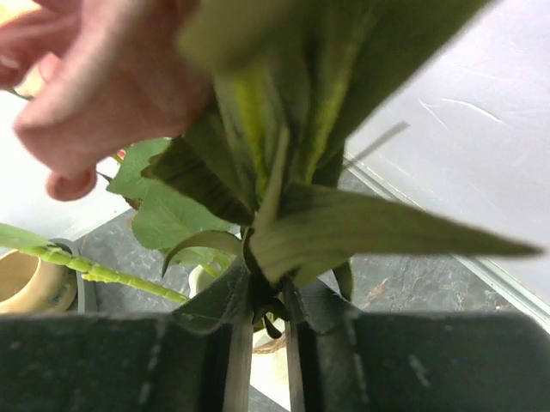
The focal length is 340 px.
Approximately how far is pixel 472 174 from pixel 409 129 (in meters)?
0.097

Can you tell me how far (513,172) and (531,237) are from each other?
0.262ft

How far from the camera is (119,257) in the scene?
21.07 inches

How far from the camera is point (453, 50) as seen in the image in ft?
1.068

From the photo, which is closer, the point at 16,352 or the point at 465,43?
the point at 16,352

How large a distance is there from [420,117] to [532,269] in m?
0.218

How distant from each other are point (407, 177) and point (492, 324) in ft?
1.622

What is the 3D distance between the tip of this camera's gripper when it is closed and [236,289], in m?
0.057

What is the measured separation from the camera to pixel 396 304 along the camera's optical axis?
40.1 centimetres

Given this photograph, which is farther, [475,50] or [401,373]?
[475,50]

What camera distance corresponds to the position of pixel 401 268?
0.428 meters

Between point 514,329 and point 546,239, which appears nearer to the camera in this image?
point 514,329

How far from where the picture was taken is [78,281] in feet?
1.446

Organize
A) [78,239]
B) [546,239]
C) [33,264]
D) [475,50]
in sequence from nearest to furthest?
[475,50] < [546,239] < [33,264] < [78,239]

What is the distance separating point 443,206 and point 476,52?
0.212 metres

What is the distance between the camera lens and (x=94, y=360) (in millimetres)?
31

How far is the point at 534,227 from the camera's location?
35.4 cm

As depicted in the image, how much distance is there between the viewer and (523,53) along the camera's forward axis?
10.81 inches

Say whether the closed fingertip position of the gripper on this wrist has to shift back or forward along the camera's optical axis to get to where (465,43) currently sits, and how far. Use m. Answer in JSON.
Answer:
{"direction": "forward", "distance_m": 0.162}

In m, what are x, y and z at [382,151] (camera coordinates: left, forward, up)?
(-0.167, 0.512, 0.085)

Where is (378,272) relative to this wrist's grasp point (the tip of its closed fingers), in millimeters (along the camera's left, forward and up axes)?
(-137, 282, -64)

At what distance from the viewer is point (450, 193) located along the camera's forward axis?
43.3 cm

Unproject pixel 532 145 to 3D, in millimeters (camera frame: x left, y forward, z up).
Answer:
(-241, 310, 57)

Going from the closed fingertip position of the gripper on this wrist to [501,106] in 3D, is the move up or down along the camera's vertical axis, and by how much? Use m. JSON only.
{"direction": "up", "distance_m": 0.116}

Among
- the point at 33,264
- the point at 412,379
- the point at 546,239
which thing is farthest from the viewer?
the point at 33,264

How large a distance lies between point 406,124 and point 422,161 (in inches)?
2.18

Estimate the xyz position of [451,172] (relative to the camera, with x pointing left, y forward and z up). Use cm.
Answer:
(-22.2, 41.5, 4.2)
